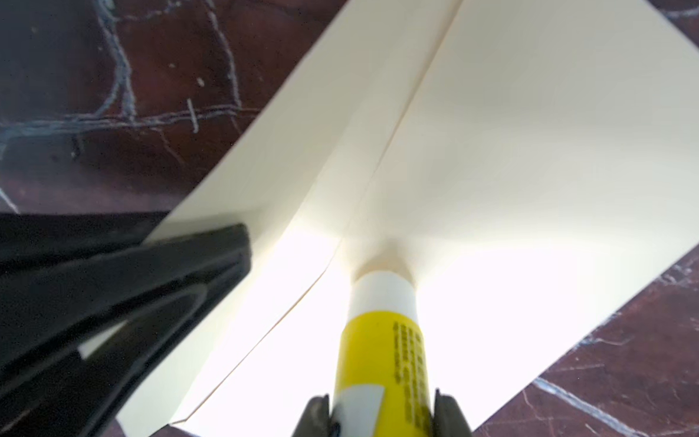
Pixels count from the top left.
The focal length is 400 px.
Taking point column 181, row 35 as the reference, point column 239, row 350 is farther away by 56 mm.
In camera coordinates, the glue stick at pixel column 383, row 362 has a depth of 98 mm.
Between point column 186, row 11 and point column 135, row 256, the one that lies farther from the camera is point column 186, row 11.
